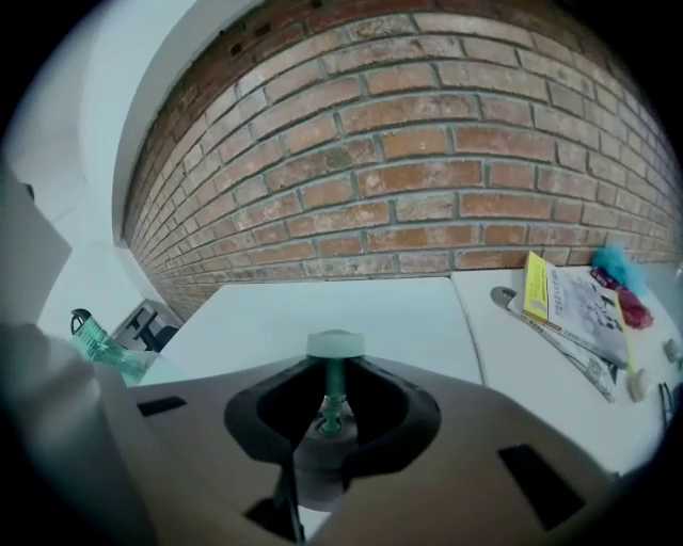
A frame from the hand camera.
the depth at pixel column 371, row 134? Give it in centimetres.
~21.4 cm
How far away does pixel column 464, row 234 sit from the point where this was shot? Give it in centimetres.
~26.4 cm
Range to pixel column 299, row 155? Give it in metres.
~0.262 m
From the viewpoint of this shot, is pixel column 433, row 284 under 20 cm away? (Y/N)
N
